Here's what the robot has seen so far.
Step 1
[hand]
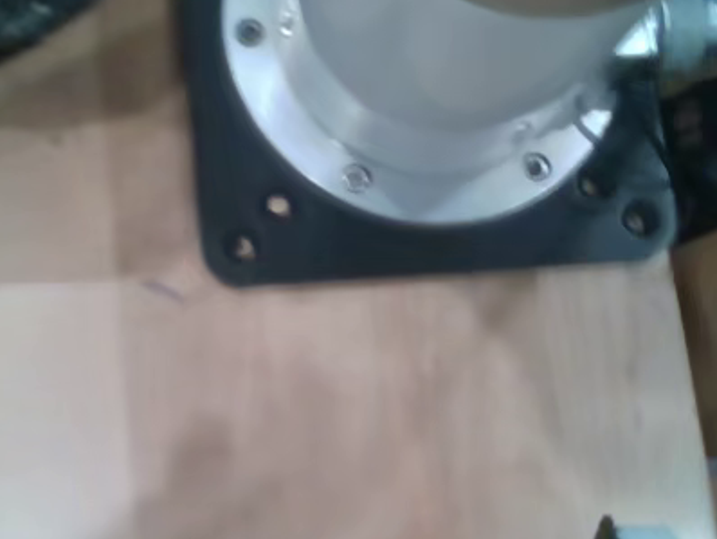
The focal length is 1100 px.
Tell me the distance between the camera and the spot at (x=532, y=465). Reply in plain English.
33.1 cm or so.
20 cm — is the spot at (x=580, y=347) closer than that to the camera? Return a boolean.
false
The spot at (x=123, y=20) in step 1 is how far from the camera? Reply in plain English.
About 33.4 cm.
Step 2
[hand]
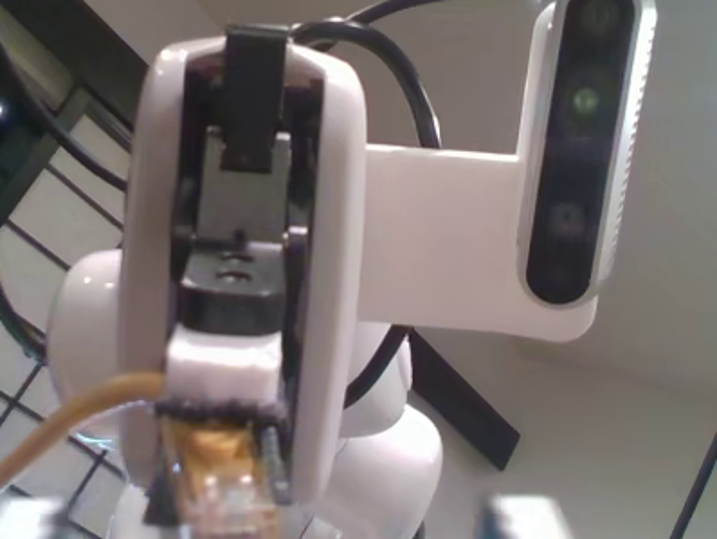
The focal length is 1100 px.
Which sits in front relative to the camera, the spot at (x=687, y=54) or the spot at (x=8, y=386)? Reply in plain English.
The spot at (x=687, y=54) is closer to the camera.
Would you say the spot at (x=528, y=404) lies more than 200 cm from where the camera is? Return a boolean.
true
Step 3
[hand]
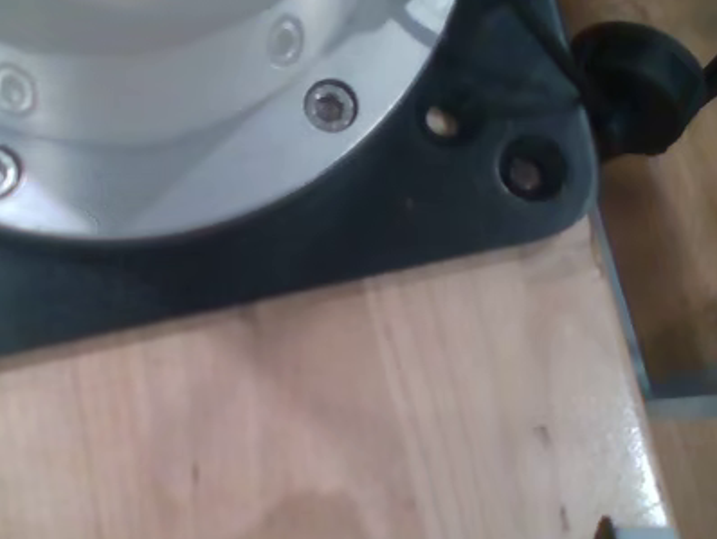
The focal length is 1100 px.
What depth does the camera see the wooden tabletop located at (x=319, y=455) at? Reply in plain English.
Maybe 18.6 cm.
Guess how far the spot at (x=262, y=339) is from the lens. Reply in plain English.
18.7 cm from the camera.
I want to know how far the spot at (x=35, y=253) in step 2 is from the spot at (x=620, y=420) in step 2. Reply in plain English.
177.5 cm or so.
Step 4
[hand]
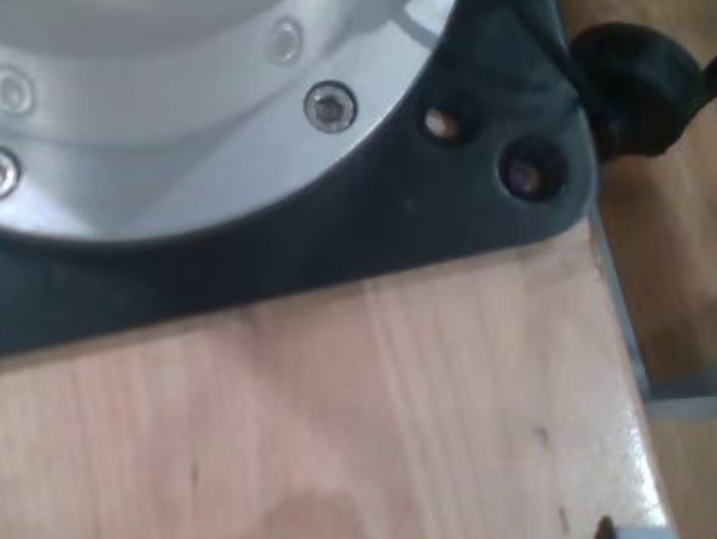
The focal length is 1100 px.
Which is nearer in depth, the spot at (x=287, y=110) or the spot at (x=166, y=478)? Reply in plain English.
The spot at (x=287, y=110) is the nearer one.
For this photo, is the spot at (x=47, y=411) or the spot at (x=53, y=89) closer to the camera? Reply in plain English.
the spot at (x=53, y=89)
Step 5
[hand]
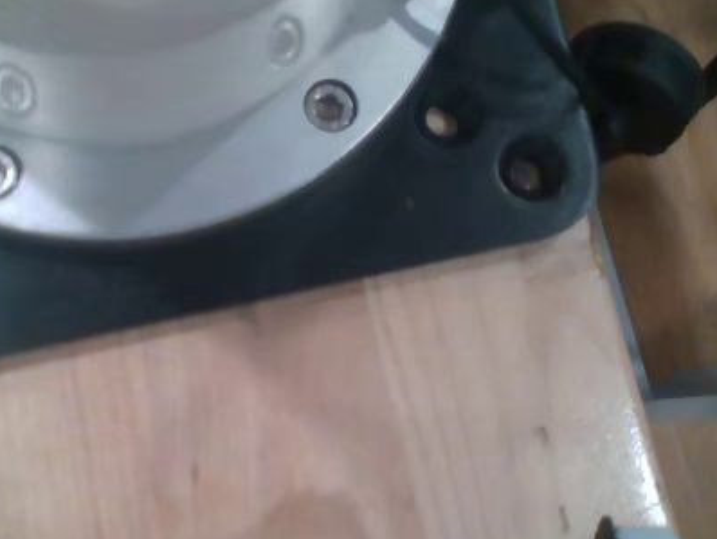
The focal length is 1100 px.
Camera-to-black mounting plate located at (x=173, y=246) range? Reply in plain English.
Maybe 16.6 cm.
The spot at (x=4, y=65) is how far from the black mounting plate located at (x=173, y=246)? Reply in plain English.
Somewhere around 6.3 cm.
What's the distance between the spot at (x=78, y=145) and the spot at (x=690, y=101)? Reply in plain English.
Estimated: 11.0 cm.
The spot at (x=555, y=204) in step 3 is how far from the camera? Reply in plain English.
It's 19.1 cm away.
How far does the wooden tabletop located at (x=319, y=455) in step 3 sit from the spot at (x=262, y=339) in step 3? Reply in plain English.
Somewhere around 2.2 cm.
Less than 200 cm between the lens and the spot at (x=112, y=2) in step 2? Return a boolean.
false
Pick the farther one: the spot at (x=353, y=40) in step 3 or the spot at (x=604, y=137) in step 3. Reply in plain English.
It would be the spot at (x=604, y=137) in step 3.
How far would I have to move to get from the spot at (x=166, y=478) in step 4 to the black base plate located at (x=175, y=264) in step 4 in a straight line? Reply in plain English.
About 3.9 cm, straight-line.
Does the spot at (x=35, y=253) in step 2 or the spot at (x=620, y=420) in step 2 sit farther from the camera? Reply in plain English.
The spot at (x=620, y=420) in step 2 is deeper.
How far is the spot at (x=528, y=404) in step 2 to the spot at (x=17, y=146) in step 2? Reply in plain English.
It's about 177.3 cm.
